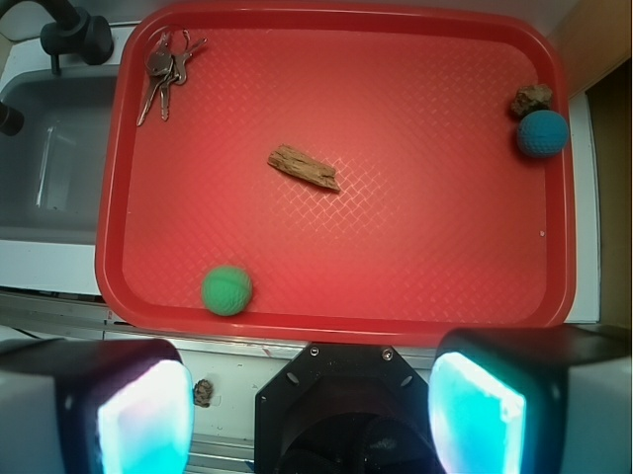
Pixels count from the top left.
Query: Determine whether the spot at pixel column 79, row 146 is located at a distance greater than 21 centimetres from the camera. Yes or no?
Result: Yes
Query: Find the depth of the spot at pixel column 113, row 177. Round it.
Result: 30 centimetres
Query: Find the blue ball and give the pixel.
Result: column 541, row 133
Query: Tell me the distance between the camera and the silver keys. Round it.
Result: 32 centimetres
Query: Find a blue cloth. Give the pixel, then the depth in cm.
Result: Not in view
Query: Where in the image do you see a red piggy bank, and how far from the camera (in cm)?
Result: Not in frame
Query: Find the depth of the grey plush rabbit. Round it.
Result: Grey plush rabbit not found
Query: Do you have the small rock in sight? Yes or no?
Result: Yes
